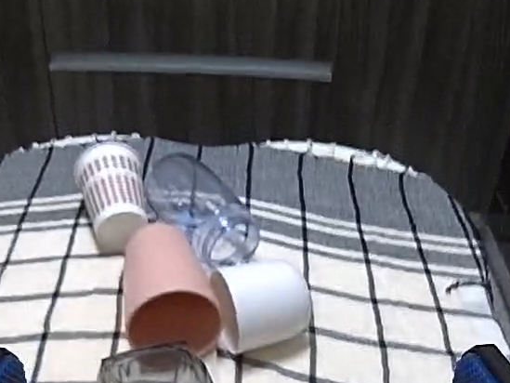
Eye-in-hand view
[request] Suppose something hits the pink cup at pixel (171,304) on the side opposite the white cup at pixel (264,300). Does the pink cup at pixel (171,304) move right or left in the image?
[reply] Right.
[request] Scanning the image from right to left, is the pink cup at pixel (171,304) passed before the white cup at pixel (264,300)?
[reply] No.
